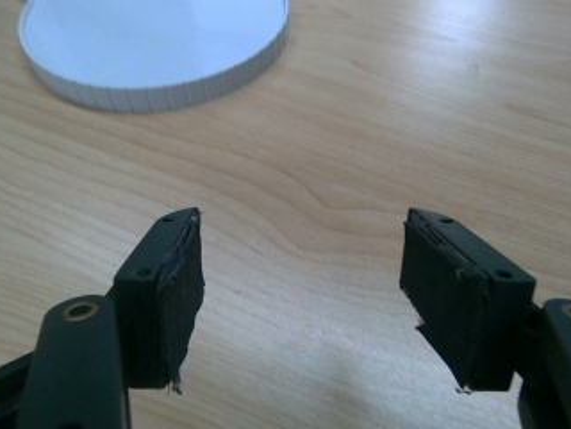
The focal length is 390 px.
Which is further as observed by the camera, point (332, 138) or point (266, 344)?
point (332, 138)

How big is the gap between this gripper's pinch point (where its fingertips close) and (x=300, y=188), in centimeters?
7.6

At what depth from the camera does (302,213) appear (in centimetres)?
17.9

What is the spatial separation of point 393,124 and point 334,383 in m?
0.139

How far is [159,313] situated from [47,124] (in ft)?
0.604

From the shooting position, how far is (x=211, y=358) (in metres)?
0.141

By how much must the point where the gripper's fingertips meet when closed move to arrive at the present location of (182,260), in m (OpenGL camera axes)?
(-0.025, -0.003, 0.033)

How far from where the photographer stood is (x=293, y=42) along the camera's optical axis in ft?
0.827

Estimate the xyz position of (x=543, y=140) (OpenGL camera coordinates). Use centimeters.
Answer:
(13.7, 3.9, -21.1)

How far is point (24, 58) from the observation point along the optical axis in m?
0.234

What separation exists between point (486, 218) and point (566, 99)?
11.0 cm

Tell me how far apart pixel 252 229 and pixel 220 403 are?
7.1cm

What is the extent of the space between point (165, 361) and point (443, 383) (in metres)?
0.111

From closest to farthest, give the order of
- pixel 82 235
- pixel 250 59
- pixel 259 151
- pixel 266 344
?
pixel 266 344 < pixel 82 235 < pixel 259 151 < pixel 250 59

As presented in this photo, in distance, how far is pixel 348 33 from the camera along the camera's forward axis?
26.0 cm

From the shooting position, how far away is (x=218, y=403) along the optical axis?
0.437 ft

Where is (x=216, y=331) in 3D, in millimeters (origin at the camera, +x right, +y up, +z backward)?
(-26, -45, -147)

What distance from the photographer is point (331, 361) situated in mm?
143

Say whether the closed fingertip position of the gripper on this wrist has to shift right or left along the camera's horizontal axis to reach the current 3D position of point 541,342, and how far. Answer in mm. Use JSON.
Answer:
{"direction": "right", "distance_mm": 38}

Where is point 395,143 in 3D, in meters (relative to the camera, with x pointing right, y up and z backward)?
(0.057, 0.037, -0.205)

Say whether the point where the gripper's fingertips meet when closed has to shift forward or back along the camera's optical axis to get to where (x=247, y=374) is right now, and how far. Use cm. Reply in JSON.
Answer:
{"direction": "forward", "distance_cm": 2.6}

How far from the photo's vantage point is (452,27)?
268 mm

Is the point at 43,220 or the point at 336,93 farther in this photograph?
the point at 336,93

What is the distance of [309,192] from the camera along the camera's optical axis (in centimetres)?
18.6

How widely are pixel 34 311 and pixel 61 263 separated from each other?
0.021 metres

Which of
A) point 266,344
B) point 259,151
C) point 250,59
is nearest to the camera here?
point 266,344
